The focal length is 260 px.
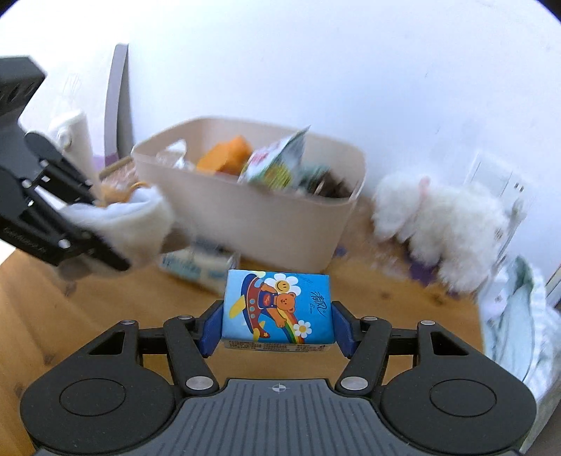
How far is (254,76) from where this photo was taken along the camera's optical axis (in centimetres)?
42.7

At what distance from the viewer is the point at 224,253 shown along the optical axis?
0.973 feet

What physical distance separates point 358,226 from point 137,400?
36.9 centimetres

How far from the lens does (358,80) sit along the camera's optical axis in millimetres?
370

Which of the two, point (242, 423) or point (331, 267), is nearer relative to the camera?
point (242, 423)

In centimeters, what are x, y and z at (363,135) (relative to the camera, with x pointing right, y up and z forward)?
(16.1, 20.2, 42.5)

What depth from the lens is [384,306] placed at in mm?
267

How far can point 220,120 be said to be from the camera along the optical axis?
1.295 ft

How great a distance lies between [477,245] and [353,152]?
9.12 inches

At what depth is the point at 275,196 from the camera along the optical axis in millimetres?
242

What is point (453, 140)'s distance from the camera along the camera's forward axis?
0.36 m

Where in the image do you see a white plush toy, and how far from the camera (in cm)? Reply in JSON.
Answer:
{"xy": [438, 225], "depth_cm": 32.6}

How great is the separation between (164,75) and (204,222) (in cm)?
43.2

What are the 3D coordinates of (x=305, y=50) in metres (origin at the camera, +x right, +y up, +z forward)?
(0.053, 0.351, 0.363)

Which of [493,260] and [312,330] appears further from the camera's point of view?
[493,260]

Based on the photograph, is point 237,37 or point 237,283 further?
point 237,37

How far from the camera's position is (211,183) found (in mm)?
255

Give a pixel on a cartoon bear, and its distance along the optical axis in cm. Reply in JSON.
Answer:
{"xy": [275, 308], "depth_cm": 11.5}

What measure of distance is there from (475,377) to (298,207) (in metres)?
0.21
